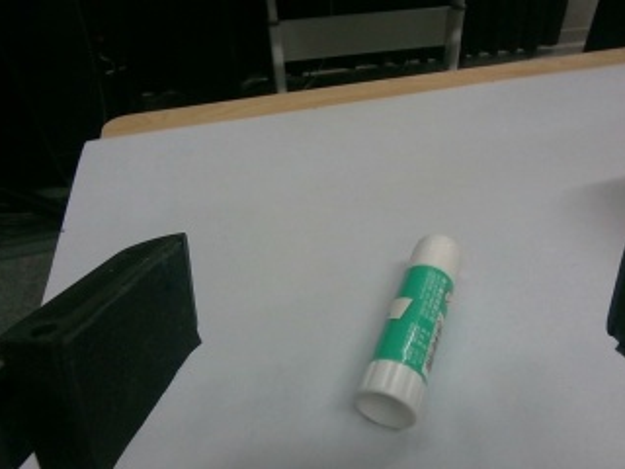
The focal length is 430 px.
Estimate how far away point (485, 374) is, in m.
0.190
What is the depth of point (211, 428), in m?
0.171
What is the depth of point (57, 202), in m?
1.224
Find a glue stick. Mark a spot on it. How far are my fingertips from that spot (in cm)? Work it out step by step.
Where the fingertips would meet: pixel (397, 263), depth ≈ 11.4 cm
Glue stick: pixel (393, 383), depth ≈ 15.9 cm
Forward = object depth - fingertip depth = 15.9 - 11.4 = 4.5 cm
Right of the fingertips ≈ 0.2 cm
Down from the fingertips ≈ 4.8 cm
Distance = sqrt(forward^2 + right^2 + down^2) = sqrt(4.5^2 + 0.2^2 + 4.8^2) = 6.6 cm
